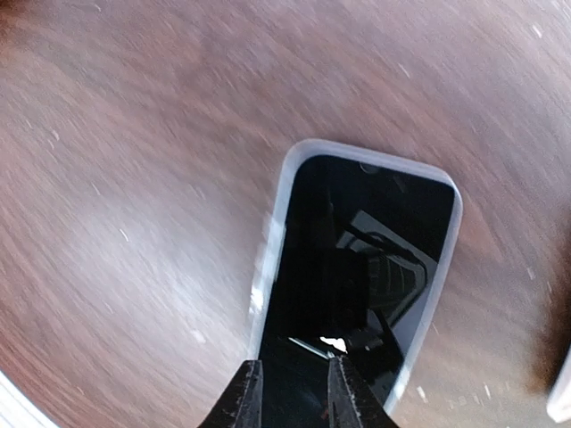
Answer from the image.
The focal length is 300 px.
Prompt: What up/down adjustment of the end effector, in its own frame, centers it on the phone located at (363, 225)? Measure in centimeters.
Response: Shift 3.0 centimeters up.

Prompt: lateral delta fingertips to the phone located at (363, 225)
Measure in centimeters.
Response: Around 3.0 centimeters to the right.

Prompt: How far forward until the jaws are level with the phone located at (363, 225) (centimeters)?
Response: 5.4 centimeters in the pointing direction.

